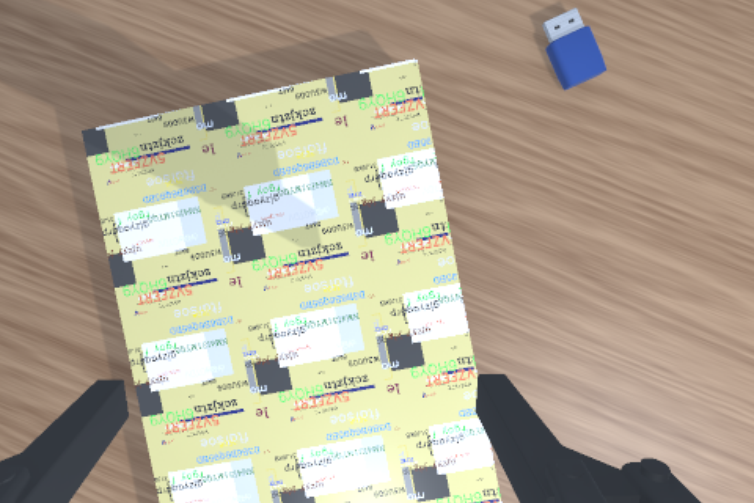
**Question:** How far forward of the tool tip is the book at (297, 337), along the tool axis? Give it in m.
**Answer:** 0.064 meters

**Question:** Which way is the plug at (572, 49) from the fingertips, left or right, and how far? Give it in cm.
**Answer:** 10.6 centimeters to the right

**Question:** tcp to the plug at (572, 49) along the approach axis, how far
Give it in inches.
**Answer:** 4.1 inches

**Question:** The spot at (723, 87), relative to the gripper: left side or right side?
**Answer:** right

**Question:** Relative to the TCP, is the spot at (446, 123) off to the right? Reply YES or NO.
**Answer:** YES

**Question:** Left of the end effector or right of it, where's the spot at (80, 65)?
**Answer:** left

